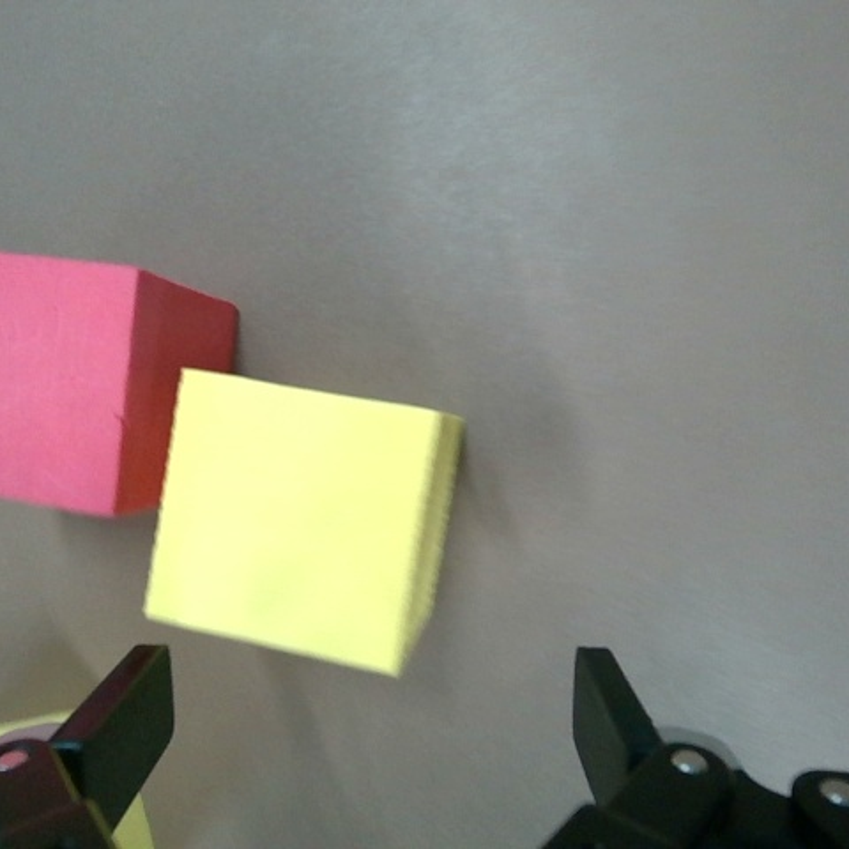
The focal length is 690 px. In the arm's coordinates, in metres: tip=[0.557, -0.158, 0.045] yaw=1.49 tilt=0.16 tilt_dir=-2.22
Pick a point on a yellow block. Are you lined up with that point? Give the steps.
Yellow block: pixel (301, 520)
Where the gripper would land: (406, 628)
Offset right in the picture ~ -0.014 m
Offset up in the picture ~ 0.042 m
Picture right, in the arm's axes = (cos(yaw), sin(yaw)) = (cos(1.49), sin(1.49)) = (0.081, 0.997)
Picture up, in the arm's axes = (-sin(yaw), cos(yaw)) = (-0.997, 0.081)
Move = offset right * picture right + offset up * picture up = -0.014 * (0.081, 0.997) + 0.042 * (-0.997, 0.081) = (-0.043, -0.011) m
New position = tip + move = (0.557, -0.158) + (-0.043, -0.011) = (0.514, -0.169) m
Distance to move = sqrt((-0.043)**2 + (-0.011)**2) = 0.044 m
Lined up (within 0.02 m)? 0.044 >= 0.02, so no
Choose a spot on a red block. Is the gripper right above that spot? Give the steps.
Red block: pixel (48, 379)
Where the gripper would land: (406, 628)
Offset right in the picture ~ -0.078 m
Offset up in the picture ~ 0.076 m
Picture right, in the arm's axes = (cos(yaw), sin(yaw)) = (cos(1.49), sin(1.49)) = (0.081, 0.997)
Picture up, in the arm's axes = (-sin(yaw), cos(yaw)) = (-0.997, 0.081)
Move = offset right * picture right + offset up * picture up = -0.078 * (0.081, 0.997) + 0.076 * (-0.997, 0.081) = (-0.082, -0.072) m
New position = tip + move = (0.557, -0.158) + (-0.082, -0.072) = (0.475, -0.230) m
Distance to move = sqrt((-0.082)**2 + (-0.072)**2) = 0.109 m
Lined up (within 0.02 m)? 0.109 >= 0.02, so no
